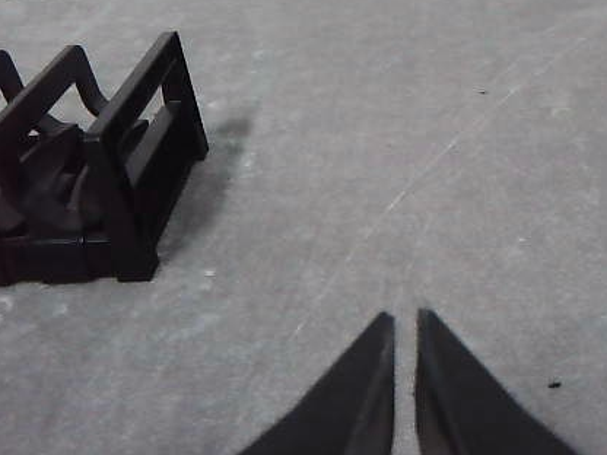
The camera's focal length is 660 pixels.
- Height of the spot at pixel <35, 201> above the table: 4.0 cm.
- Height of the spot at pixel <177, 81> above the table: 5.3 cm.
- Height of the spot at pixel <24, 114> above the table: 6.9 cm.
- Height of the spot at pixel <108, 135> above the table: 7.4 cm.
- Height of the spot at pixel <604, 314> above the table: 0.0 cm.
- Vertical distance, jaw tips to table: 11.4 cm.
